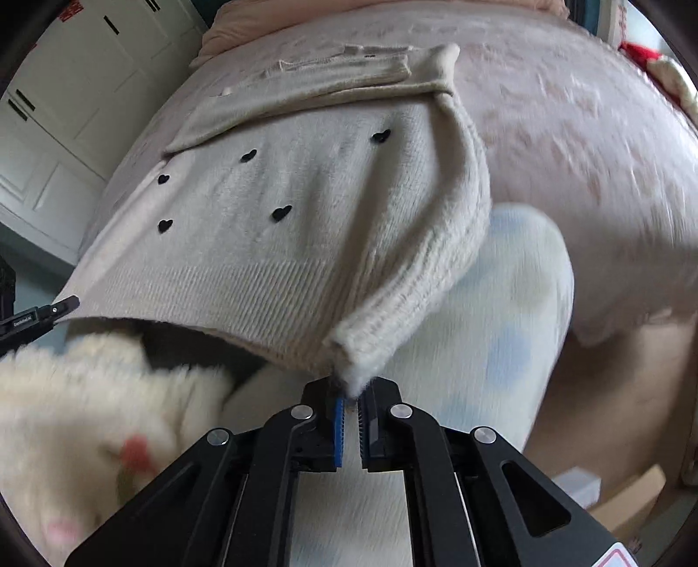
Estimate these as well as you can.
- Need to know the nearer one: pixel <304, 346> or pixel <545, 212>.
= pixel <304, 346>
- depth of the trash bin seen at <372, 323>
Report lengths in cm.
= Not in view.
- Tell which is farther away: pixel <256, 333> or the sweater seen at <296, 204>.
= sweater seen at <296, 204>
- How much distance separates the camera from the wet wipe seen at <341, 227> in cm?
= No wet wipe in this image.
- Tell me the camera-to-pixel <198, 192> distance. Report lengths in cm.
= 27.7
